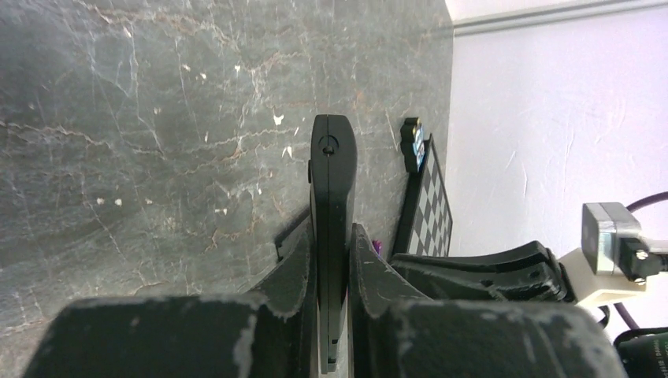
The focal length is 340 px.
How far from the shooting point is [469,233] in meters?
0.77

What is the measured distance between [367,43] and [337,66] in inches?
3.02

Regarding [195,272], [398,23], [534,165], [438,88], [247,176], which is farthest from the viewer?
[534,165]

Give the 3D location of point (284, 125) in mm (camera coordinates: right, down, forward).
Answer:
(-39, -46, 243)

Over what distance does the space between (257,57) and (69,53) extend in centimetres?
10.7

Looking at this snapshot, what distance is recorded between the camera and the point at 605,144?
666 millimetres

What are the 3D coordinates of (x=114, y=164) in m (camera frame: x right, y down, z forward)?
(-0.095, -0.011, 0.142)

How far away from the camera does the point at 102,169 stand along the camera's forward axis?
0.453ft

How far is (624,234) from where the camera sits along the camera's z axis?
213 mm

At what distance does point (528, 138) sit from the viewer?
2.388ft

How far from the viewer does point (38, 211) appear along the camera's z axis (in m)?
0.12

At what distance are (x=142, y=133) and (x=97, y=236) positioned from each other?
0.05m

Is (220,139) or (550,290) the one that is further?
(550,290)

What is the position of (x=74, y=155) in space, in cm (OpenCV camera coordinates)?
(-10.2, -1.3, 12.9)

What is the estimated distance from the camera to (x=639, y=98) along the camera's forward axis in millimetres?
646

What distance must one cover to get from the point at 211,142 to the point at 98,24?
0.231ft

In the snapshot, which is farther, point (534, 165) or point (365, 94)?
point (534, 165)

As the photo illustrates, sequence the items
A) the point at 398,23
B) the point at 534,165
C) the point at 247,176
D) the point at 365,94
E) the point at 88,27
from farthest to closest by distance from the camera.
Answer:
the point at 534,165, the point at 398,23, the point at 365,94, the point at 247,176, the point at 88,27

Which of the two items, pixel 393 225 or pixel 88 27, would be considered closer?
pixel 88 27

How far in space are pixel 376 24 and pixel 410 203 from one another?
241 millimetres

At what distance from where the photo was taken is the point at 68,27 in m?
0.12

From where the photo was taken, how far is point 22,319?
119 mm

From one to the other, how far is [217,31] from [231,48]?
1.2 centimetres
